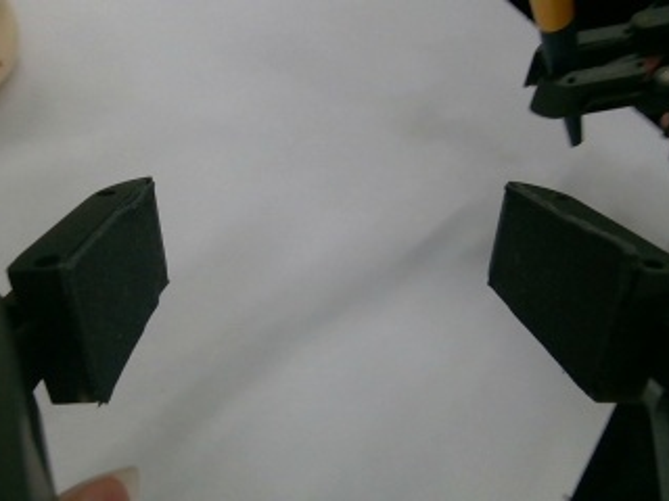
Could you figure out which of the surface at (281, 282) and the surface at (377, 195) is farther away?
the surface at (377, 195)
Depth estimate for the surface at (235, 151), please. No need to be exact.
24 cm
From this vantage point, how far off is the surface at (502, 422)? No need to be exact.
22 cm
